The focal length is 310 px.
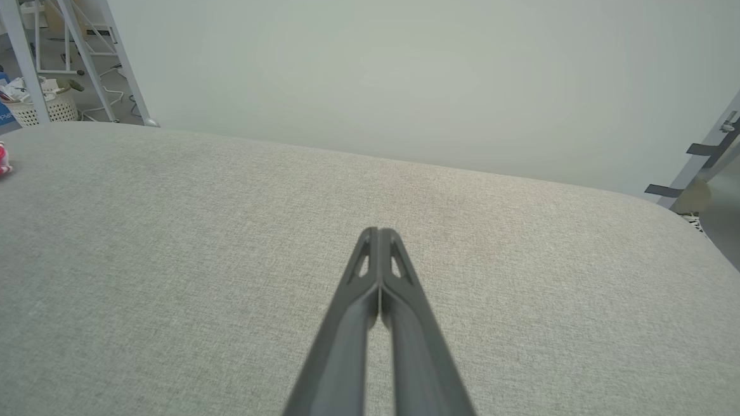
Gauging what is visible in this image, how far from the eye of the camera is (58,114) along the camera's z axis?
1.210 metres

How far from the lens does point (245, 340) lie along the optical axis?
22.1 cm

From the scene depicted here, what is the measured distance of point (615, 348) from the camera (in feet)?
0.774

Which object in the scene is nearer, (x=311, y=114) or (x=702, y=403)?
(x=702, y=403)

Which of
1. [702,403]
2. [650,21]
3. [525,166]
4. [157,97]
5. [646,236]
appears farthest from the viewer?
[157,97]

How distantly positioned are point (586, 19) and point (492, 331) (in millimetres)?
496

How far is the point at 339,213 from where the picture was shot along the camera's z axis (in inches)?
13.22

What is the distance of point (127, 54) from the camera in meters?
0.690

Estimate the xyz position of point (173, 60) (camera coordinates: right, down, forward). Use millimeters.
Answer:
(-433, -326, 670)

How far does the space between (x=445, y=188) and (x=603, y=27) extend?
0.362 m

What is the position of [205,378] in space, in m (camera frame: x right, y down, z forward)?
(-0.108, 0.113, 0.201)

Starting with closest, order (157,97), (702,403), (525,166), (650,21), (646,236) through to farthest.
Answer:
1. (702,403)
2. (646,236)
3. (650,21)
4. (525,166)
5. (157,97)

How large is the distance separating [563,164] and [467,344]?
1.686 ft

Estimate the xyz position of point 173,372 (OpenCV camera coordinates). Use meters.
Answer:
(-0.131, 0.110, 0.202)

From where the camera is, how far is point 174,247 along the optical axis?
280mm

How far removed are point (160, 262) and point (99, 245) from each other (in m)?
0.069

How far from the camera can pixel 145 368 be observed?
0.203 meters

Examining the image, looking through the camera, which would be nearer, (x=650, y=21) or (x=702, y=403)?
(x=702, y=403)

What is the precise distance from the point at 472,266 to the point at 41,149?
0.590m

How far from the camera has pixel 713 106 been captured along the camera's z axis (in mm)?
481

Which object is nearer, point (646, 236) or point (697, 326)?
point (697, 326)

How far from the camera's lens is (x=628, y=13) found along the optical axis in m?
0.439

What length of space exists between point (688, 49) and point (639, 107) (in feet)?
0.329
